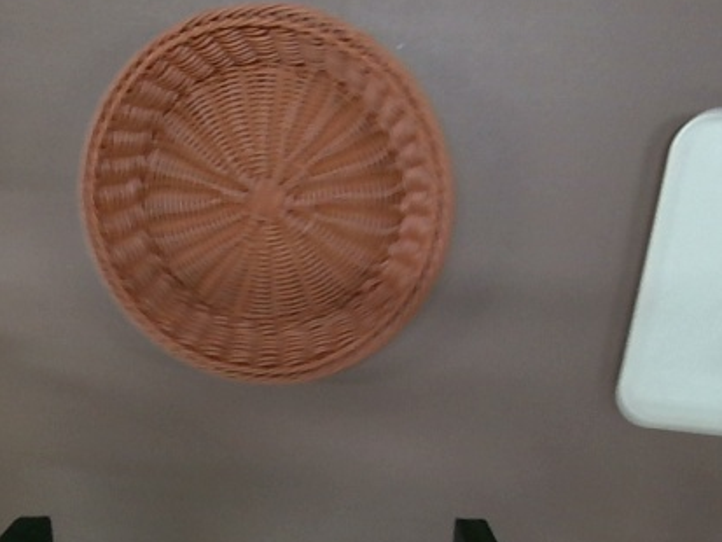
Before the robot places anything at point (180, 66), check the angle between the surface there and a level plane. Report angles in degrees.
54

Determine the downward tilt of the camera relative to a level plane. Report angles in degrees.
79

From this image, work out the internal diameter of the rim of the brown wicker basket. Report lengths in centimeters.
27.4

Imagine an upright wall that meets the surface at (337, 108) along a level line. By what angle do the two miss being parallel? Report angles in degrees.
81

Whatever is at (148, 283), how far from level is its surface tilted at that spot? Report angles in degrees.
52

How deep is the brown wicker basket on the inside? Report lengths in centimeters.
4.5

